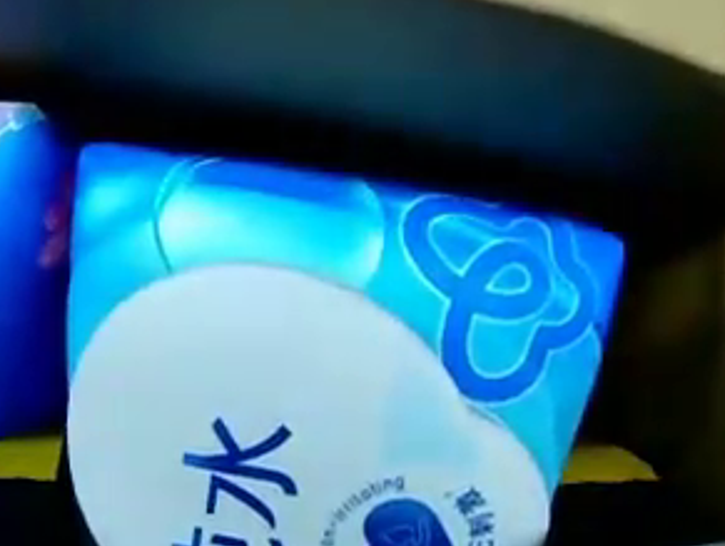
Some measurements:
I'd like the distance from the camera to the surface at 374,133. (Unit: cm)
I'd estimate 7.7 centimeters.
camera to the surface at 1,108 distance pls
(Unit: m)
Depth: 0.071 meters.
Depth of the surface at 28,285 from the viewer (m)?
I'd estimate 0.080 meters.
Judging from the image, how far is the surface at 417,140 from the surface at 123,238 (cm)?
My estimate is 4.7 centimeters.
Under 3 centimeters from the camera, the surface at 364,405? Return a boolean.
false
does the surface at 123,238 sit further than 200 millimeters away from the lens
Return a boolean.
false
